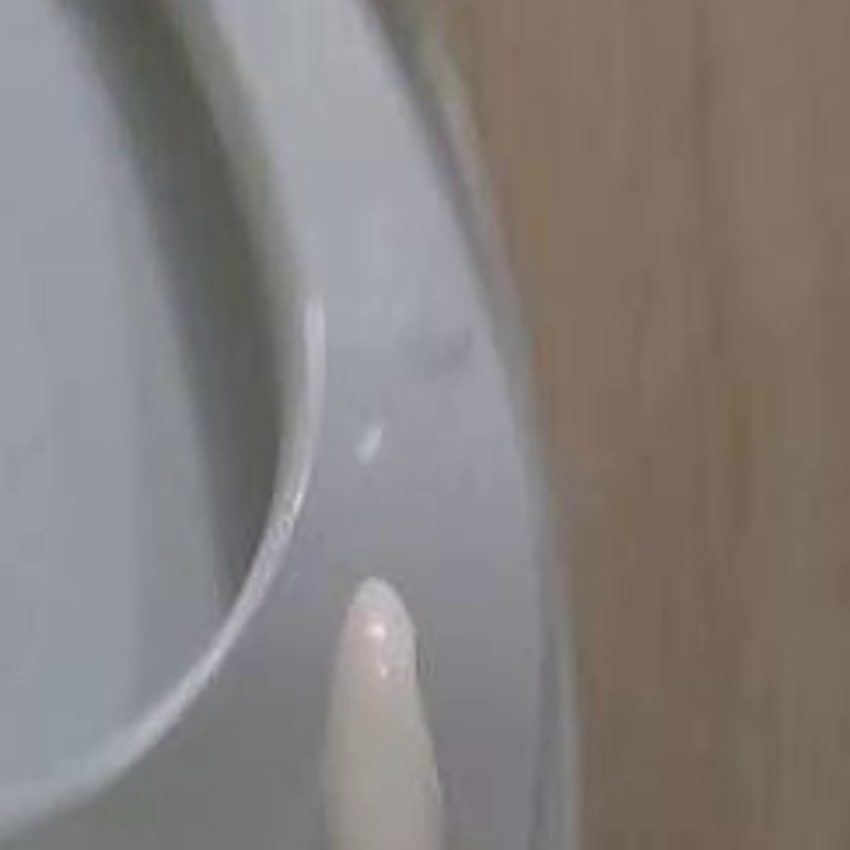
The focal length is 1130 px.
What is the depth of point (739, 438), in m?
0.68
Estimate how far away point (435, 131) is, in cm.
38.4
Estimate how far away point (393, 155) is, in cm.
36.3
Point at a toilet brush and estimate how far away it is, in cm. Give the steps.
Pixel: (376, 778)
Edge pixels: (323, 813), (442, 813)
Span in pixels = 442 − 323 = 119 px
Physical span ≈ 2.0 cm
Depth = focal length × physical span ÷ span in pixels = 1130 × 2.0 ÷ 119 = 19.0 cm
